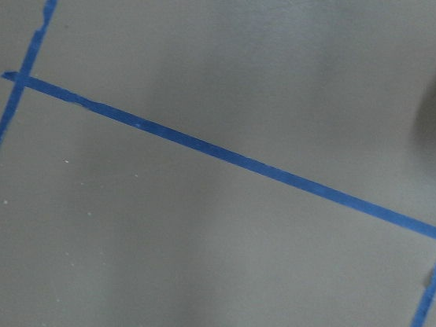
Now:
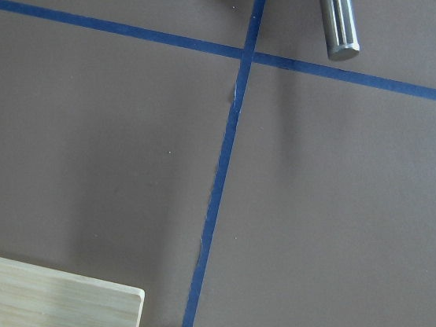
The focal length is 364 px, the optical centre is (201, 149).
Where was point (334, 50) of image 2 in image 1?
out of view
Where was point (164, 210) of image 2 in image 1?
out of view
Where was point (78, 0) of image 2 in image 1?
[273, 149]
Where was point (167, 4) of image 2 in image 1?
[371, 169]
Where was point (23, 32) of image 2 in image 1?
[208, 175]
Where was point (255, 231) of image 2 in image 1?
out of view
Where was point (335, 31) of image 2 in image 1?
out of view
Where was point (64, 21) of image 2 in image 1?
[255, 171]
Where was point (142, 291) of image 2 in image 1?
out of view
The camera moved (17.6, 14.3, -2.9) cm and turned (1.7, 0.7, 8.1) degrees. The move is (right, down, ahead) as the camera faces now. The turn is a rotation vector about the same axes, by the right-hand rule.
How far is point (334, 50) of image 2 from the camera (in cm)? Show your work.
In image 1: out of view, so can't triangulate
Estimated depth: about 22.3 cm
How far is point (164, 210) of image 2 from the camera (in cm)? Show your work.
In image 1: out of view, so can't triangulate
Estimated depth: about 34.0 cm
